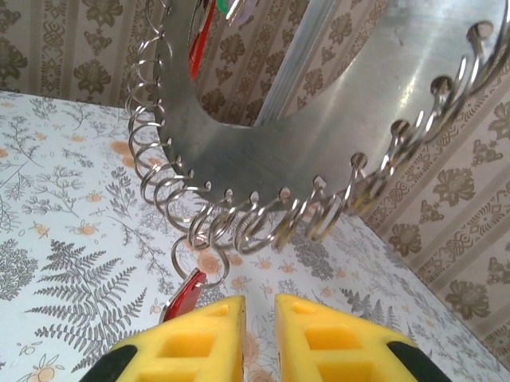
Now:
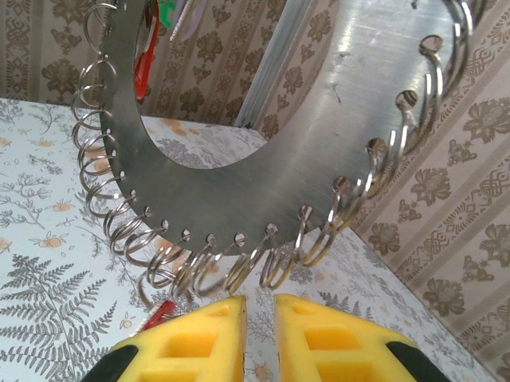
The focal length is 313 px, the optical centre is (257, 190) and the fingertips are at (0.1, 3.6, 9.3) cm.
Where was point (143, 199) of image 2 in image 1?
[188, 163]
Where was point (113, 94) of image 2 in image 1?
[168, 68]
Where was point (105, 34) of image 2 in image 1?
[165, 13]
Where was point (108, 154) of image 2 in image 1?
[157, 123]
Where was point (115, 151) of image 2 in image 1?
[164, 120]
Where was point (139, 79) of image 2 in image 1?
[193, 59]
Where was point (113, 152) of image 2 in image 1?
[162, 121]
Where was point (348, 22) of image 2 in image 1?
out of view
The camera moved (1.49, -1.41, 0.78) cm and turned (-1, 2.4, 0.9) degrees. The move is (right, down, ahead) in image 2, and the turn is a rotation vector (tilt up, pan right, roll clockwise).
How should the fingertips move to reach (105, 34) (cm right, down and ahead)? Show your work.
In image 1: (165, 13)
Lens distortion: small
Without the rotation = (165, 13) rotated by (1, -2.4, -0.9) degrees = (147, 5)
Disparity in x = 147 - 105 = 42 px
Pixels from centre = 147 - 257 = -110 px
Depth = (focal length * move right - pixels from centre * move ahead) / disparity = (313 * 1.49 - (-110) * 0.78) / 42 = (466.37 - (-85.8)) / 42 = 552.17 / 42 = 13.1 cm
Right of the camera ≈ -6.5 cm
Down from the camera ≈ -6.7 cm
Offset = (right, down, depth) - fingertips = (-6.5, -6.7, 13.1) - (0.1, 3.6, 9.3) = (-6.6, -10.3, 3.8) cm
Between the fingers? no
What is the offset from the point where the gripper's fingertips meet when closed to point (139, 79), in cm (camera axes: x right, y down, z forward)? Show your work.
In image 1: (193, 59)
Lens distortion: small
Without the rotation = (193, 59) rotated by (1, -2.4, -0.9) degrees = (177, 52)
Disparity in x = 177 - 139 = 38 px
Pixels from centre = 177 - 257 = -80 px
Depth = (focal length * move right - pixels from centre * move ahead) / disparity = (313 * 1.49 - (-80) * 0.78) / 38 = (466.37 - (-62.4)) / 38 = 528.77 / 38 = 13.9 cm
Right of the camera = (x - centre x) * depth / focal length = (139 - 257) * 13.9 / 313 = -5.2 cm
Down from the camera = (y - centre y) * depth / focal length = (79 - 190) * 13.9 / 313 = -4.9 cm
Offset = (right, down, depth) - fingertips = (-5.2, -4.9, 13.9) - (0.1, 3.6, 9.3) = (-5.3, -8.5, 4.6) cm
Between the fingers? no
